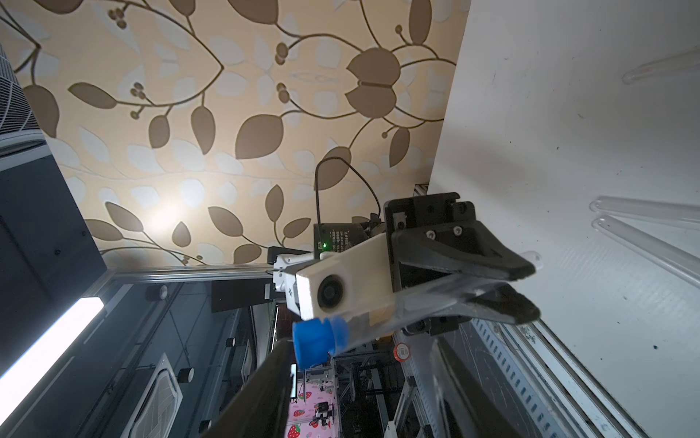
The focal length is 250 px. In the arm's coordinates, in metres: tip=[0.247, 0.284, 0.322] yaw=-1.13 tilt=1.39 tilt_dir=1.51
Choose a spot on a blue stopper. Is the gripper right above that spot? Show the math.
Blue stopper: pixel (316, 341)
Going straight down, the gripper lands at: (357, 354)
Error right in the image ~ -0.003 m
Error up in the image ~ 0.005 m
Image right, in the arm's axes = (cos(yaw), sin(yaw)) = (cos(-1.13), sin(-1.13)) = (0.427, -0.904)
Image up, in the arm's axes = (-sin(yaw), cos(yaw)) = (0.904, 0.427)
Move = error right * image right + error up * image up = -0.003 * (0.427, -0.904) + 0.005 * (0.904, 0.427) = (0.003, 0.005) m
Goal = tip + move = (0.247, 0.284) + (0.003, 0.005) = (0.250, 0.289) m
Distance to move = sqrt(0.003**2 + 0.005**2) = 0.006 m
Lined up (within 0.02 m)? 0.006 < 0.02, so yes
